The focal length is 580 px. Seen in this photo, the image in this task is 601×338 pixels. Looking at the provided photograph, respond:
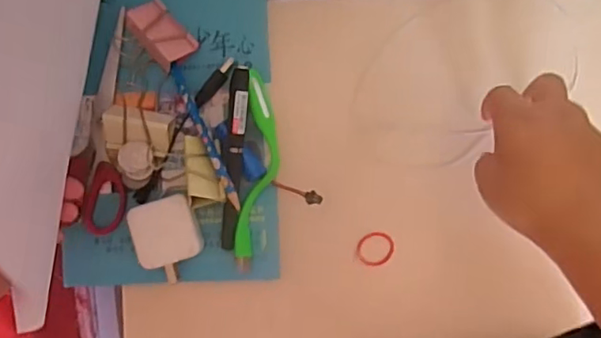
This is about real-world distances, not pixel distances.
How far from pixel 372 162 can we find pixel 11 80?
27.1 cm

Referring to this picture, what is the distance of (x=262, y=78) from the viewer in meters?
0.439

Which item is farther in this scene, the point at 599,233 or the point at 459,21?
the point at 459,21

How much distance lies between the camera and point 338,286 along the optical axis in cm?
47.6

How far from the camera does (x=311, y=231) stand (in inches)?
18.57

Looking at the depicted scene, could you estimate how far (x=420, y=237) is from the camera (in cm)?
47.2

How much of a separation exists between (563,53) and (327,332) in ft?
0.936

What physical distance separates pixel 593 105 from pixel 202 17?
308mm

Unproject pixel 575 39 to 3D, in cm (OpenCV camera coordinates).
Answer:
(20.9, -9.8, 46.0)

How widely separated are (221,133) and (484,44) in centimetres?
21.5

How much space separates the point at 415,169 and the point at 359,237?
2.78 inches

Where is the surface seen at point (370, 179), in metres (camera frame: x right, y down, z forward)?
(0.055, 0.008, 0.465)

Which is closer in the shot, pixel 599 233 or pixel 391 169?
pixel 599 233

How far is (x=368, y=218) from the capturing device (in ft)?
1.540

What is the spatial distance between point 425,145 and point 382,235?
7.9 centimetres

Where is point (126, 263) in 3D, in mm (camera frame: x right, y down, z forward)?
(-136, 74, 444)

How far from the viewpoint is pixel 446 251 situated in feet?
1.549

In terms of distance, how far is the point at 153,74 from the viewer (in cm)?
44.3

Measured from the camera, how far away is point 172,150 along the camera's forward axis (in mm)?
442

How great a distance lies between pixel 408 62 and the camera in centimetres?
46.4
